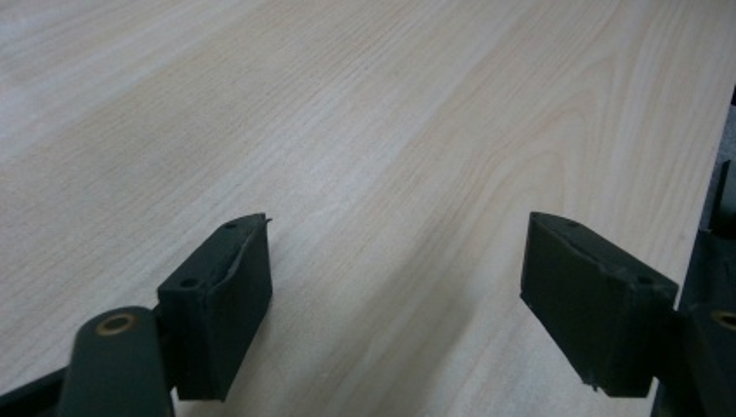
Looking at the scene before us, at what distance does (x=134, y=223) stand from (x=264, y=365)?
0.185 feet

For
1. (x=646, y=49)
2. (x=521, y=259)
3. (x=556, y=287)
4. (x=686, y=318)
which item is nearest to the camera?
(x=686, y=318)

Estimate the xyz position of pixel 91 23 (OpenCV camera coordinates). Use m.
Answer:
(-0.100, -0.067, 0.135)

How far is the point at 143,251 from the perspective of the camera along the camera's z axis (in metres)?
0.107

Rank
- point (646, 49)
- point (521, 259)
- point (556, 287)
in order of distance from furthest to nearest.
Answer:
point (646, 49), point (521, 259), point (556, 287)

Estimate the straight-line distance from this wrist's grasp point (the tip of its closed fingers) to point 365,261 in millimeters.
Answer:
15

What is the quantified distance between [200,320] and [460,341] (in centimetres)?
8.1

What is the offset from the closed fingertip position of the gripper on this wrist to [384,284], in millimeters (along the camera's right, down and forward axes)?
(-4, 16, 5)

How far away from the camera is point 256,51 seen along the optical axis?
14.5cm

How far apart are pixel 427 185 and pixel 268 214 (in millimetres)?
57

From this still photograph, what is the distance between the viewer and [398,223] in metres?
0.128

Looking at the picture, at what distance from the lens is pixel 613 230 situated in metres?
0.146

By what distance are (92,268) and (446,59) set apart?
5.96 inches

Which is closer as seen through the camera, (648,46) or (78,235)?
(78,235)

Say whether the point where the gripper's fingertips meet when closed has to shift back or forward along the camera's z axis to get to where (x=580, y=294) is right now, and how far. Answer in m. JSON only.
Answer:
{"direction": "back", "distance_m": 0.038}

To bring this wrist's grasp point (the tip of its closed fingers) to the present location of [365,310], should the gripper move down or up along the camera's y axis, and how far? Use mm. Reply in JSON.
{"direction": "down", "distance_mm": 23}

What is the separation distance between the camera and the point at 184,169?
0.120 m

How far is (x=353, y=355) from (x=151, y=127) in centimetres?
9.7

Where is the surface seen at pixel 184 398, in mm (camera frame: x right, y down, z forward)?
(-33, 34, 67)

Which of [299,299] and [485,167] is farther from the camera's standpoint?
[485,167]

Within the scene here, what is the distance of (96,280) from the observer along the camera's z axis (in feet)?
0.334

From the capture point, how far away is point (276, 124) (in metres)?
0.134

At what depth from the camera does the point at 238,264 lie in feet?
0.238

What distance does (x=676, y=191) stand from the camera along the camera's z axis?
162mm

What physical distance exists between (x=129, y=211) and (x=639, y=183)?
0.194m

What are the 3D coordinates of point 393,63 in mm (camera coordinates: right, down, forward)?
(10, -61, 158)

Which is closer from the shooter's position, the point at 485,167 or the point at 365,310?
the point at 365,310
